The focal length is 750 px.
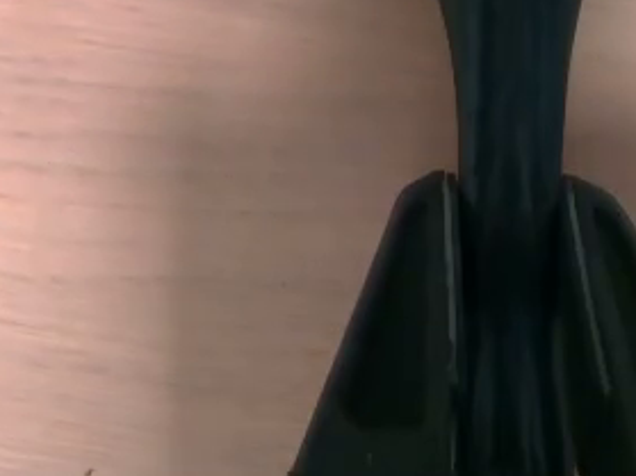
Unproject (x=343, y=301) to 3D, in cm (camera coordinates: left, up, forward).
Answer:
(-0.5, -1.2, 14.1)

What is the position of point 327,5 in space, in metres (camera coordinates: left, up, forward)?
(-0.002, 0.046, 0.149)

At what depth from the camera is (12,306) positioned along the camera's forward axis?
15.2 cm

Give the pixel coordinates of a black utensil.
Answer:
(502, 1)

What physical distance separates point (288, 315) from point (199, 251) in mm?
21

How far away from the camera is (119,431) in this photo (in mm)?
146

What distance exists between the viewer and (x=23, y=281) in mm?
152

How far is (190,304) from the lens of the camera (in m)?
0.147

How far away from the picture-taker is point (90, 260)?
151 mm

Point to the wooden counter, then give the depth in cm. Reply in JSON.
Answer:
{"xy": [135, 272], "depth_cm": 14.9}

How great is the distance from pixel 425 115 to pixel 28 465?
98mm

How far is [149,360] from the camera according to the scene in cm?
14.7

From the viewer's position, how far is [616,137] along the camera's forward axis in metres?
0.137

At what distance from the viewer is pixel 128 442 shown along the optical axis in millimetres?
146

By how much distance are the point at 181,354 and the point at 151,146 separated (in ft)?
0.133
